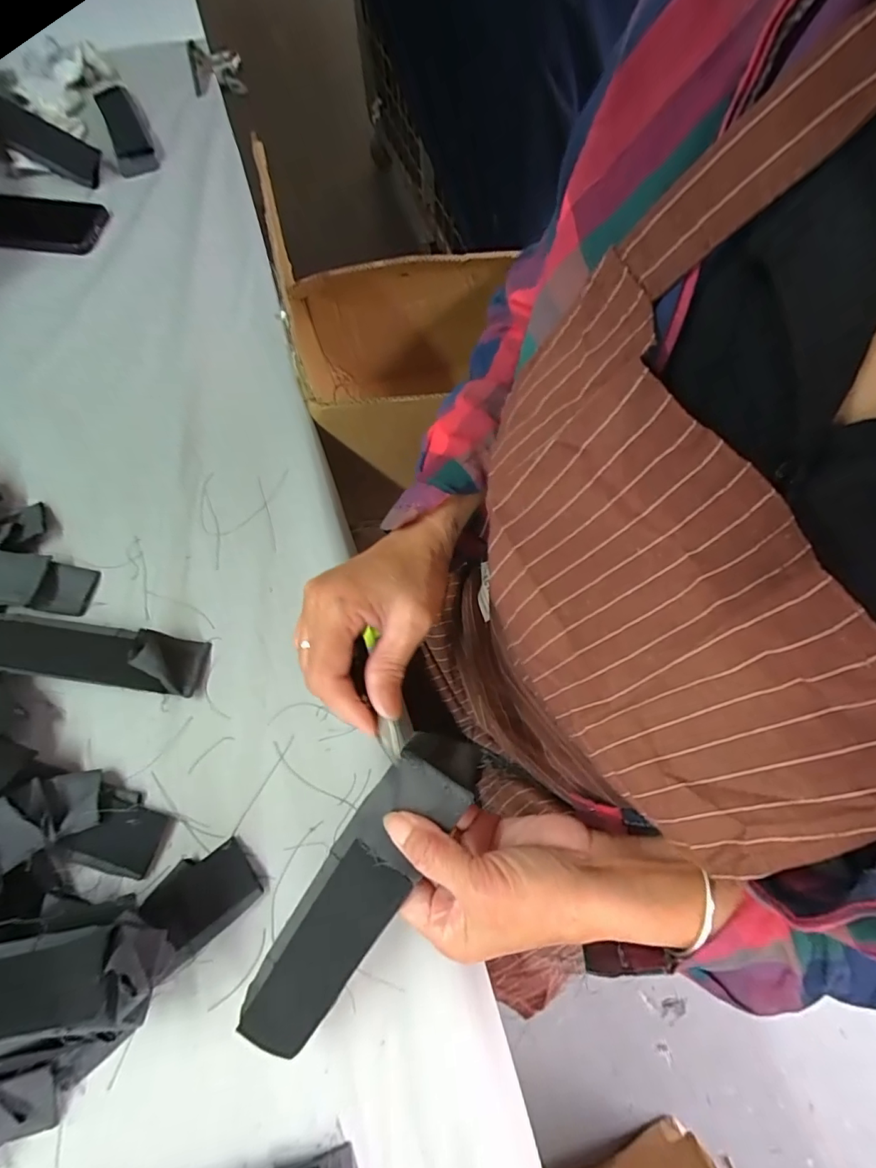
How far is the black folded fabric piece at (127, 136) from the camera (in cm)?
60.2
